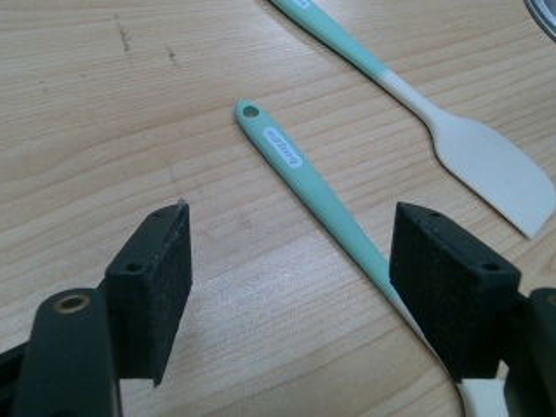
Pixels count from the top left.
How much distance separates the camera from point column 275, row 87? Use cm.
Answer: ~19.4cm
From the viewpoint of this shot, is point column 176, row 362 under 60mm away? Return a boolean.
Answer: False
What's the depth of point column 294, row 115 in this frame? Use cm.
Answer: ~18.7cm
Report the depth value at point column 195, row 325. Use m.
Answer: ~0.135m
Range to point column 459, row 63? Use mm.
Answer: ~226mm
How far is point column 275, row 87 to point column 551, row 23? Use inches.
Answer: ~7.7in
